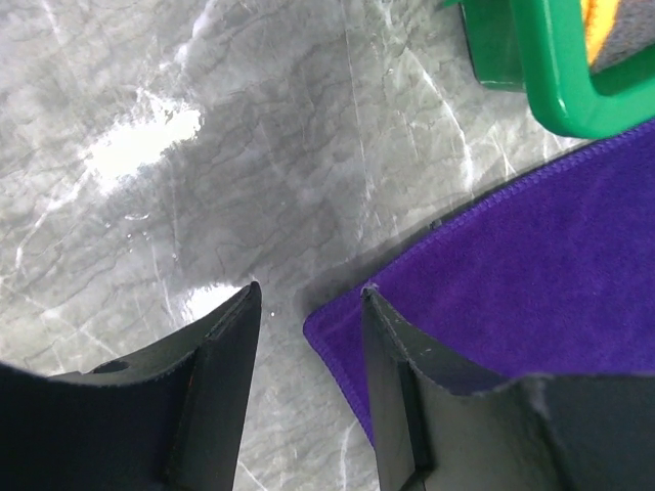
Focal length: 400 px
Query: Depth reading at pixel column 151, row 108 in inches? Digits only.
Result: 5.5
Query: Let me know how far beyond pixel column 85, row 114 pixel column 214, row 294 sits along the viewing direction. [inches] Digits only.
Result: 1.3
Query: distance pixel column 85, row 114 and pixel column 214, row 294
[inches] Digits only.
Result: 3.2
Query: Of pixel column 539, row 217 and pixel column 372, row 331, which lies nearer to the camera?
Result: pixel column 372, row 331
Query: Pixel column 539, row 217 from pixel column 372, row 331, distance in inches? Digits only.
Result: 4.7
